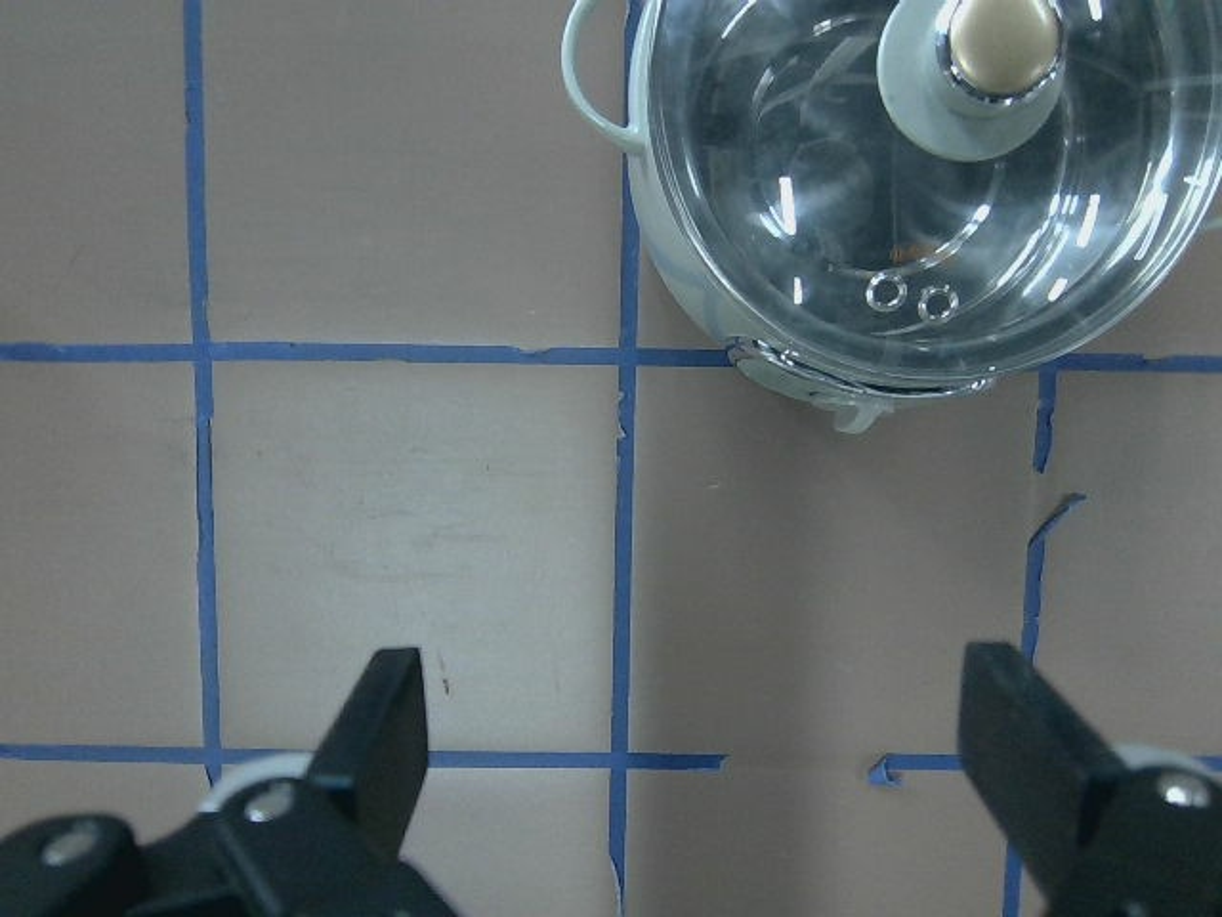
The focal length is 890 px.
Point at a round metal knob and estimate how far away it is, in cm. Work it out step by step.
Location: (999, 44)
Endpoints: (949, 48), (1058, 48)
Size in pixels = 1058 - 949 = 109 px
Actual size ≈ 3.6 cm
Depth = focal length × actual size / size in pixels = 890 × 3.6 / 109 = 29.4 cm
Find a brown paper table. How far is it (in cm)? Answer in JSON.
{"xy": [401, 533], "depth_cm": 51.2}
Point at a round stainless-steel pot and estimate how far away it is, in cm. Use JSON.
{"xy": [667, 268], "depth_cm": 41.7}
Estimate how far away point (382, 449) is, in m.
0.507
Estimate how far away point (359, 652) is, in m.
0.518
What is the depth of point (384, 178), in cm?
49.3
